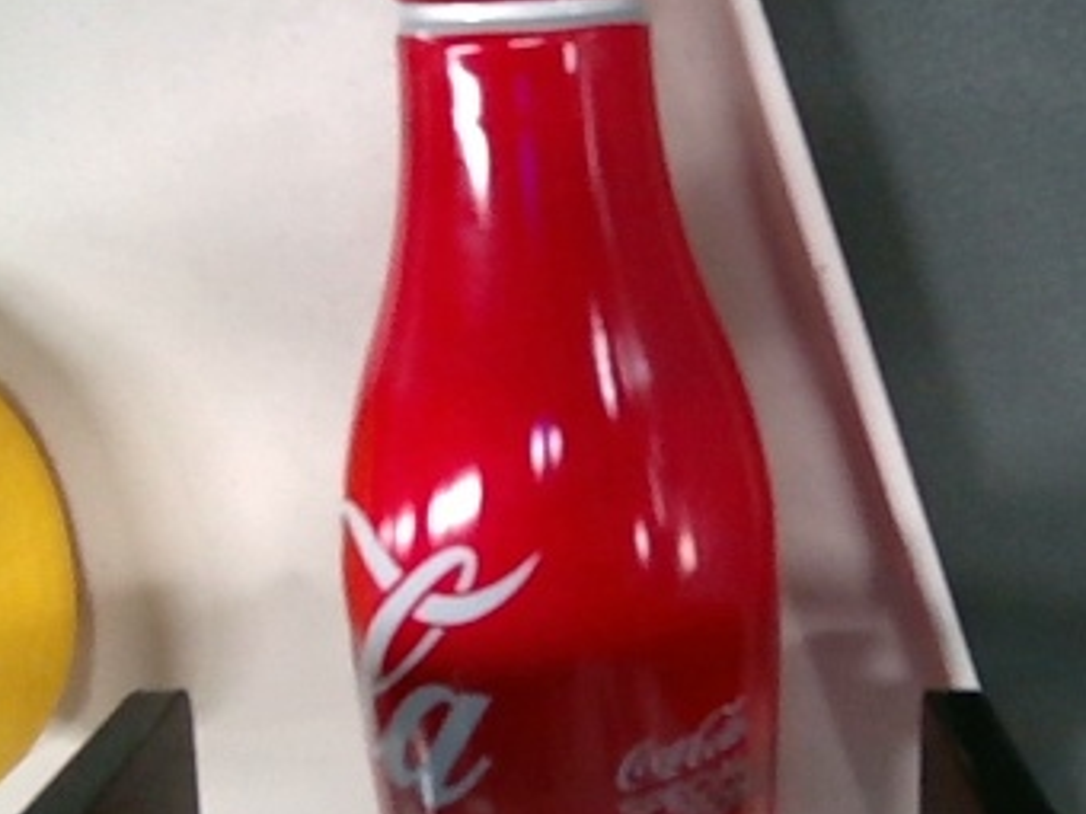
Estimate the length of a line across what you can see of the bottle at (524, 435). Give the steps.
Actual size ≈ 4.6 cm
Edge pixels: (352, 435), (758, 435)
Size in the image = 758 − 352 = 406 px
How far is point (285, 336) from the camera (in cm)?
18.8
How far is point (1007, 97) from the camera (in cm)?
15.4
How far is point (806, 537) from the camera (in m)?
0.174
